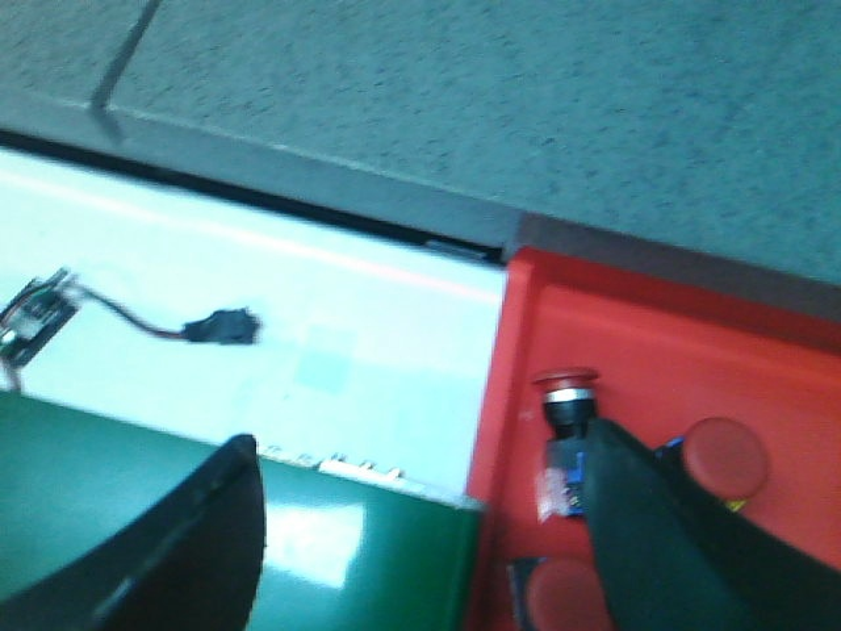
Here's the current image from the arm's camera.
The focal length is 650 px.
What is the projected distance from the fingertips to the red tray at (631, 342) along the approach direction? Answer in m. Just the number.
0.266
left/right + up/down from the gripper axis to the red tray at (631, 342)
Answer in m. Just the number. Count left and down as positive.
(-0.127, 0.093)
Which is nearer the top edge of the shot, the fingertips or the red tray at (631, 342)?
the red tray at (631, 342)
